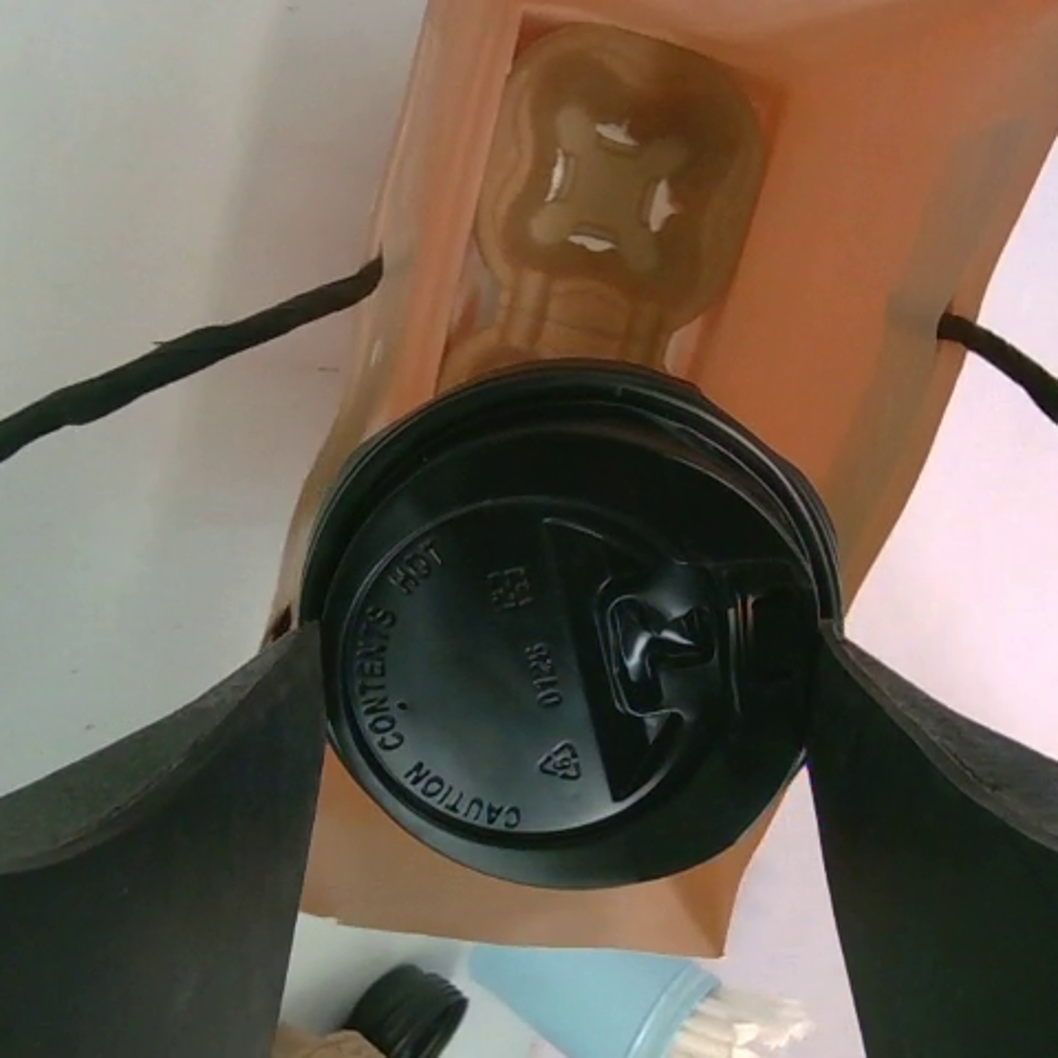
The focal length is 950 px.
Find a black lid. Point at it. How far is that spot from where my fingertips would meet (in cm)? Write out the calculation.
Where the fingertips would meet: pixel (566, 637), depth ≈ 14.9 cm
Black lid: pixel (571, 594), depth ≈ 14.3 cm
Ahead = object depth - fingertip depth = 14.3 - 14.9 = -0.6 cm
Right of the fingertips ≈ 0.1 cm
Down from the fingertips ≈ -0.7 cm
Total distance = √(ahead² + right² + down²) = √((-0.6)² + 0.1² + (-0.7)²) = 0.9 cm
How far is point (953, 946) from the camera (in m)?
0.088
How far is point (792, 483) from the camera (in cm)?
14.5
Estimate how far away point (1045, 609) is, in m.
0.662
